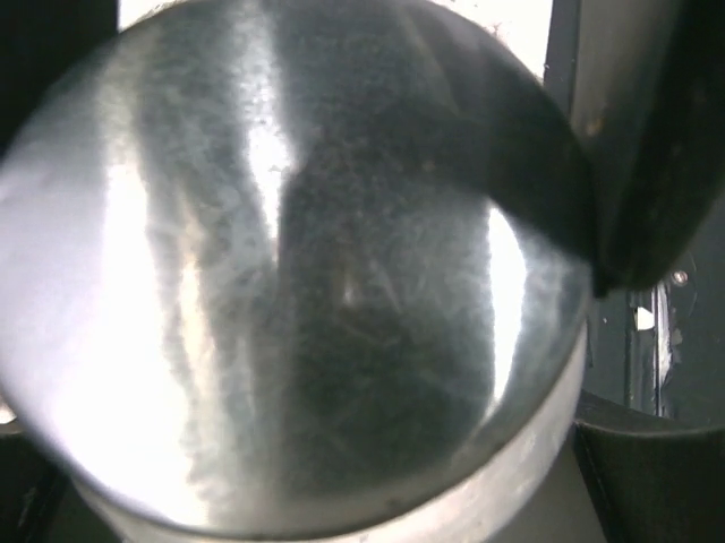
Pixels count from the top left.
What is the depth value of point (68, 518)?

6.4 centimetres

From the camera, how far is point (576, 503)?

6.2 centimetres

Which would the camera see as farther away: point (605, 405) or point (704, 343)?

point (704, 343)

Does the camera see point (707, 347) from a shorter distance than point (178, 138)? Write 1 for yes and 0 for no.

0

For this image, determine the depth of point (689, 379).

29.2 centimetres

